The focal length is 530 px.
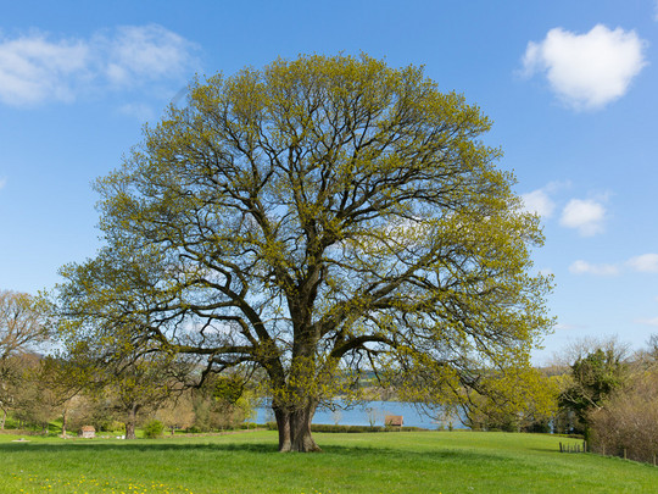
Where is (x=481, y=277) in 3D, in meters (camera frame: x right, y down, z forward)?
(4.73, 0.94, 16.34)

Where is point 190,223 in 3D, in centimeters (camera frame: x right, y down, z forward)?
(-477, -80, 1830)

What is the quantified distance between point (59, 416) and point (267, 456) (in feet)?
163

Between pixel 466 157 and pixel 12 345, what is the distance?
1265 inches

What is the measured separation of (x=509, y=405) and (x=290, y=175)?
10.5 metres

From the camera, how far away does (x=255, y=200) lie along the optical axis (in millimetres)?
19050

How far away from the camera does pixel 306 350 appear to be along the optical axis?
17.4m

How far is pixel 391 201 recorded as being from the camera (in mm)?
18251

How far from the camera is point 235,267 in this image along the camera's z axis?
59.4ft

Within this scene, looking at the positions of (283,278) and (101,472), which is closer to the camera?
(101,472)

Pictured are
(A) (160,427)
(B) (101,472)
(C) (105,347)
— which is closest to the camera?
(B) (101,472)

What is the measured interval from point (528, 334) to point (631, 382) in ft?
82.6

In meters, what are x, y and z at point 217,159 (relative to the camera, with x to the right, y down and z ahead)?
(-3.96, -3.12, 18.86)

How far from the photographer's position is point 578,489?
13059 millimetres

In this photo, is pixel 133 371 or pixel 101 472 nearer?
pixel 101 472

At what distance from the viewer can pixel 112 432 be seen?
54817 millimetres

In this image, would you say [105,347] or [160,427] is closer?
[105,347]

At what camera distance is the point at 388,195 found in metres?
17.8

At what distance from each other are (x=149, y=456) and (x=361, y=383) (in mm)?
7250

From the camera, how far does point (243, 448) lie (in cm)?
2098

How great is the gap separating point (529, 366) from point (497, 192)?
19.8ft

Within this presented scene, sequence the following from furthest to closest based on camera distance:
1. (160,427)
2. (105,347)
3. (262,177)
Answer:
(160,427), (262,177), (105,347)

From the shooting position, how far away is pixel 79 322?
16.5 metres
